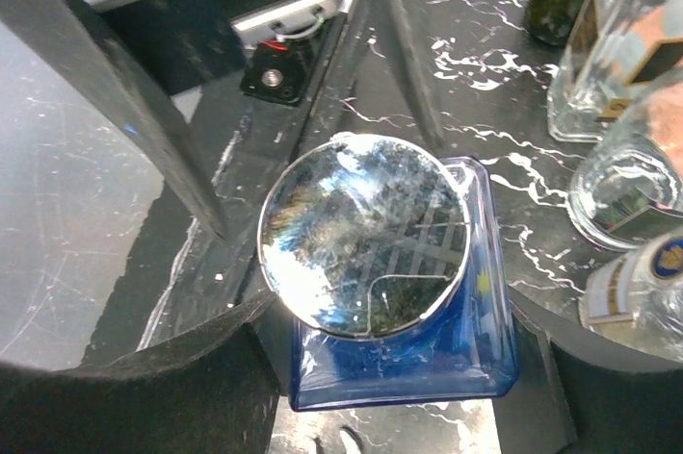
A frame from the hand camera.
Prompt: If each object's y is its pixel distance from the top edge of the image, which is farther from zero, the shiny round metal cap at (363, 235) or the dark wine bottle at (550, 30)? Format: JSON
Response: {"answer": "the shiny round metal cap"}

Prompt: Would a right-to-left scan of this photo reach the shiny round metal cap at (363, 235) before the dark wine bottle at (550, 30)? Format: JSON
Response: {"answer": "no"}

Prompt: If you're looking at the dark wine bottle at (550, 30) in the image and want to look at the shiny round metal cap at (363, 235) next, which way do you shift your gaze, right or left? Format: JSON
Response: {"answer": "left"}

